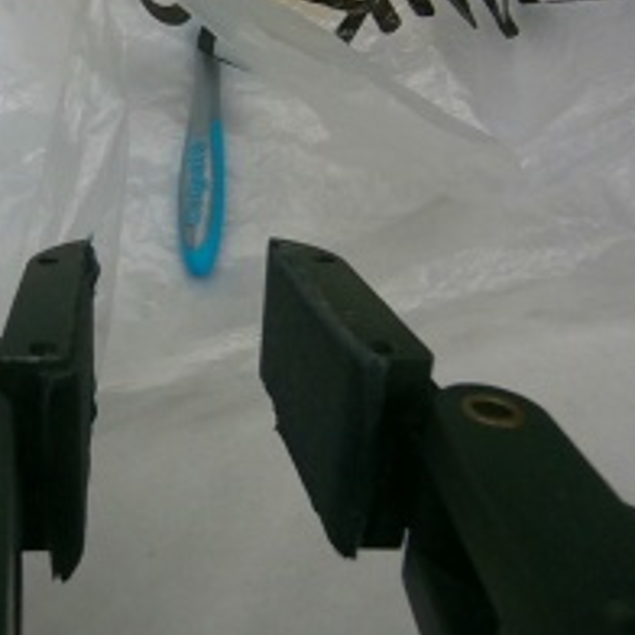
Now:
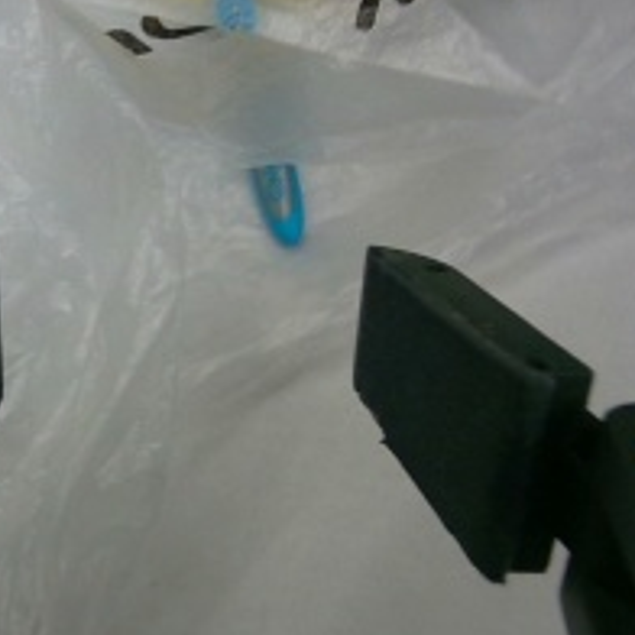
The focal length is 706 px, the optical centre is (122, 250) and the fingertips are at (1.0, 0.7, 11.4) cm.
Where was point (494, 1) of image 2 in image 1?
[489, 47]
